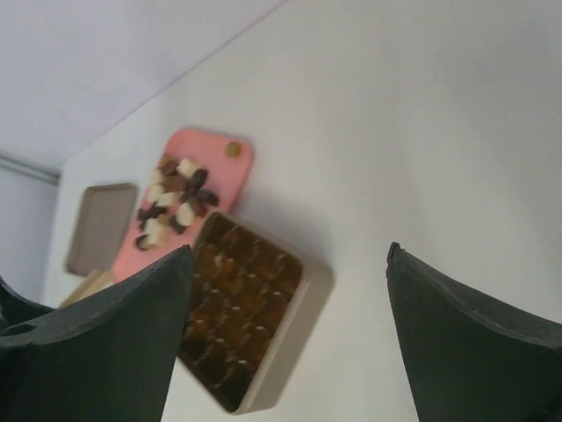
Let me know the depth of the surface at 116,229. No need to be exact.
Around 73 centimetres.

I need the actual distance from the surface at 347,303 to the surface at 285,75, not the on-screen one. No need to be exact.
Around 35 centimetres.

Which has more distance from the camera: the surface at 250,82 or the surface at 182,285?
The surface at 250,82.

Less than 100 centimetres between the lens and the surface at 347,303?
Yep.

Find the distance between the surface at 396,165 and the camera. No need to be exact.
Around 42 centimetres.

